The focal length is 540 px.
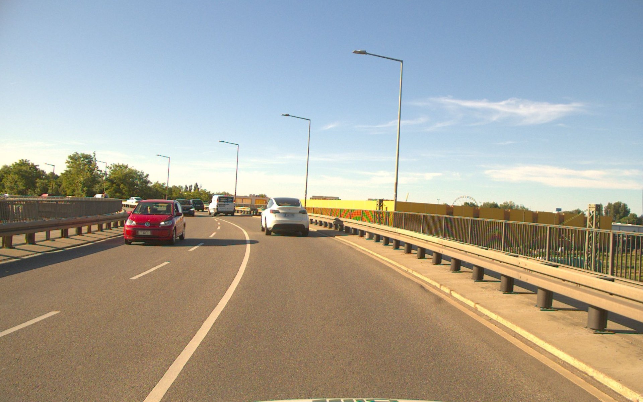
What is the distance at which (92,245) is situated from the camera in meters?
16.9

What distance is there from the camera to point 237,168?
7214 centimetres

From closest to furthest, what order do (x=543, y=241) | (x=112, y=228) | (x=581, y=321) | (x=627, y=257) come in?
(x=581, y=321) → (x=627, y=257) → (x=543, y=241) → (x=112, y=228)

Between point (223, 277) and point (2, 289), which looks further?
point (223, 277)

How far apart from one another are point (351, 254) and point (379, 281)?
16.1ft

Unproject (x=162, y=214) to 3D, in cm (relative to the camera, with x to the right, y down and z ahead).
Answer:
(-573, 57, 1892)

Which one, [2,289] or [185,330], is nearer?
[185,330]

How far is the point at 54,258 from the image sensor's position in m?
13.5

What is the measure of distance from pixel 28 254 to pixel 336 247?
8.66 meters

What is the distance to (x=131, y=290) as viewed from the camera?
8800 millimetres

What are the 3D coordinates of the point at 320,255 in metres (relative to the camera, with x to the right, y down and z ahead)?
(-0.16, 1.50, 14.69)

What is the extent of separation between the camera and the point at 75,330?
6171mm

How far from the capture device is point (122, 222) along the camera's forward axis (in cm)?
2632

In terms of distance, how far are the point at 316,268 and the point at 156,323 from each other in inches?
225

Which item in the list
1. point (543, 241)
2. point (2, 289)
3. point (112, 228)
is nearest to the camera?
point (2, 289)

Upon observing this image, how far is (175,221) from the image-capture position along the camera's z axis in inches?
751

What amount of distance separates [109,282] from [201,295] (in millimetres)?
2185

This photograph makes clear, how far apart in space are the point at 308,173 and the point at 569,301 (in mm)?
40818

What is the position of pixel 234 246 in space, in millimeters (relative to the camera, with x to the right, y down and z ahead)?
(-2950, 1475, 17269)

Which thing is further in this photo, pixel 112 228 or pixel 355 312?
pixel 112 228

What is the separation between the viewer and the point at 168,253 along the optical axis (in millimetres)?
14630

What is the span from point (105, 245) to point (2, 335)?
11704 mm

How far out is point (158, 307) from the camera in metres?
7.53
